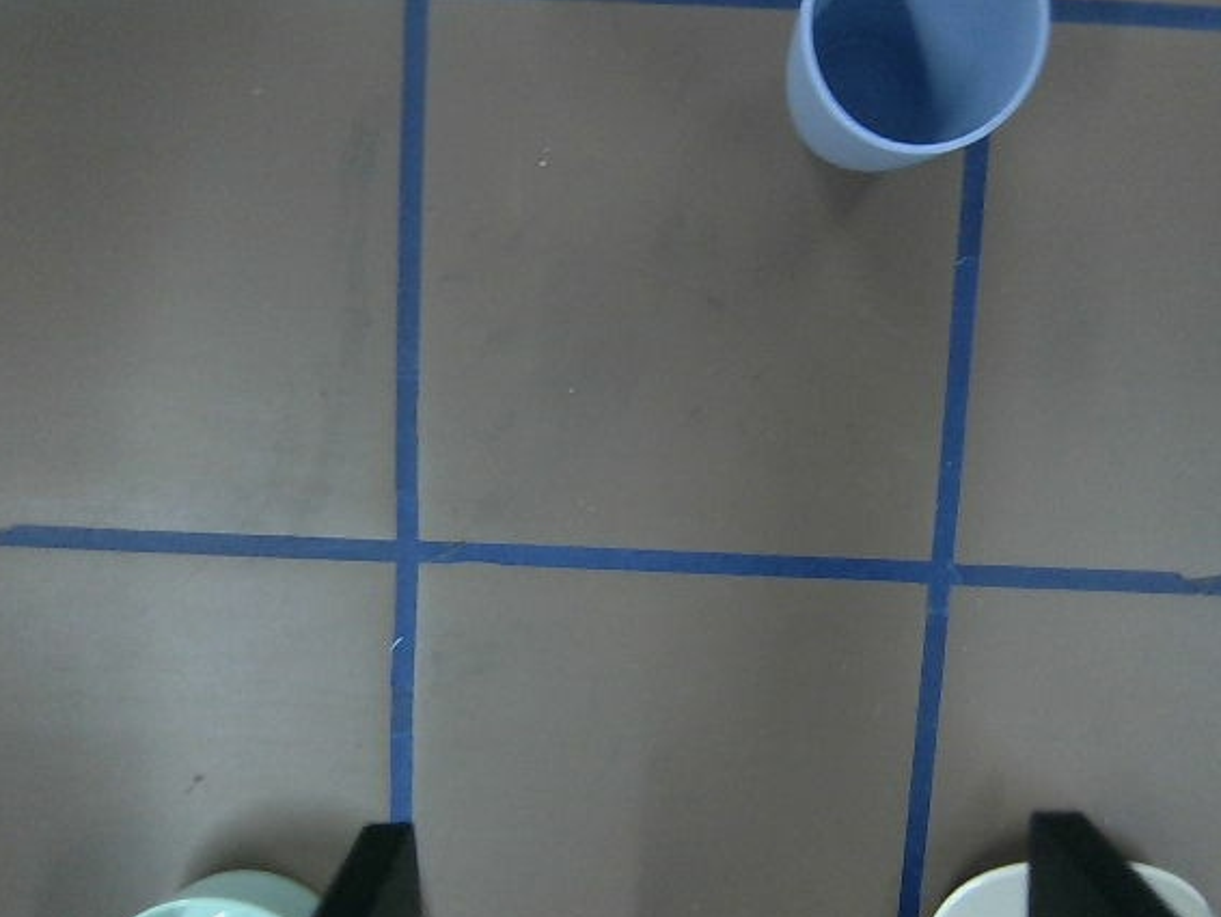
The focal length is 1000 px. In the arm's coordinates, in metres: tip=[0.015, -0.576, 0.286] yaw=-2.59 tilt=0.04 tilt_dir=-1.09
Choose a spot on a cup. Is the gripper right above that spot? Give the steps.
Cup: at (913, 57)
Spot straight below the gripper: (670, 566)
Offset right in the image ≈ 0.099 m
Offset up in the image ≈ 0.207 m
Image right, in the arm's axes = (cos(yaw), sin(yaw)) = (cos(-2.59), sin(-2.59)) = (-0.852, -0.524)
Image up, in the arm's axes = (-sin(yaw), cos(yaw)) = (0.524, -0.852)
Move = offset right · image right + offset up · image up = 0.099 · (-0.852, -0.524) + 0.207 · (0.524, -0.852) = (0.024, -0.228) m
Goal = tip + move = (0.015, -0.576) + (0.024, -0.228) = (0.039, -0.804) m
Distance to move = √(0.024² + (-0.228)²) = 0.229 m
Lined up (within 0.02 m)? 0.229 ≥ 0.02, so no
